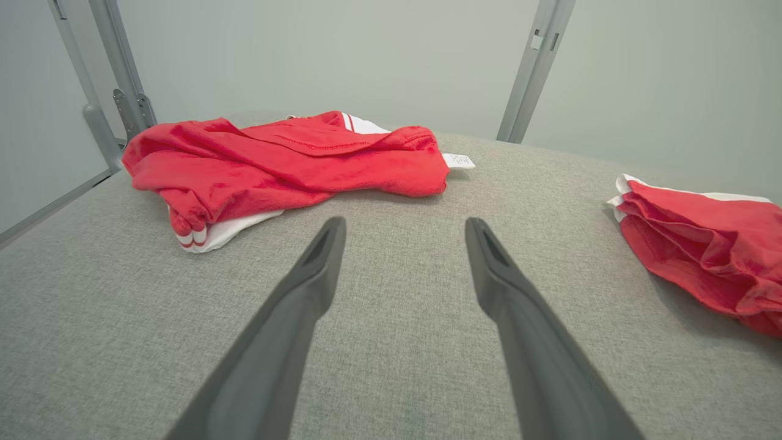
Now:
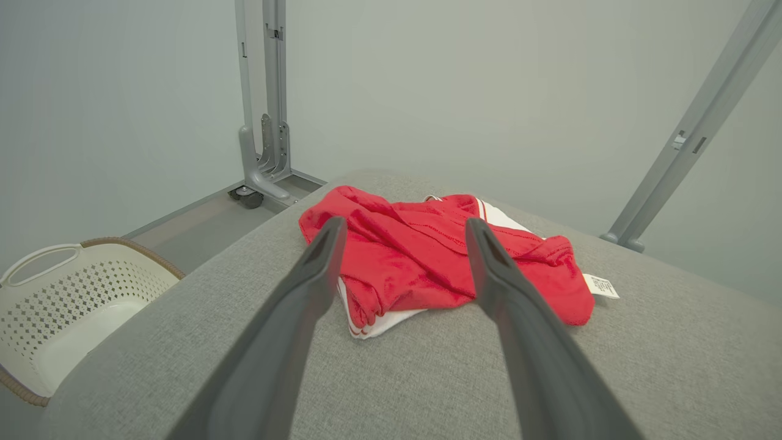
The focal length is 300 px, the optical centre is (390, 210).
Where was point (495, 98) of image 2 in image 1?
[363, 26]
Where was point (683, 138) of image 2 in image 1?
[539, 37]
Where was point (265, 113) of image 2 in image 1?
[116, 89]
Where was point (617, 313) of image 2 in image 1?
[478, 182]
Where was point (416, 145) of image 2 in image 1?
[298, 92]
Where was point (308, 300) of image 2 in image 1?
on the gripper
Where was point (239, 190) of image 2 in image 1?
hidden
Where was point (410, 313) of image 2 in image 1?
[258, 217]
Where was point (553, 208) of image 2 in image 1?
[444, 130]
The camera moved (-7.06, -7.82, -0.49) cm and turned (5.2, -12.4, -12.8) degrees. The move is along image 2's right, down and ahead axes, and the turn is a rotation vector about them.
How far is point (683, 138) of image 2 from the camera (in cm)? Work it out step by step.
Match in image 1: (539, 37)
Lens distortion: too large to triangulate
Depth ≈ 57.2 cm
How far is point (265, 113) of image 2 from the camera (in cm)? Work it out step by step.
Match in image 1: (116, 89)
Lens distortion: too large to triangulate
Depth ≈ 94.1 cm
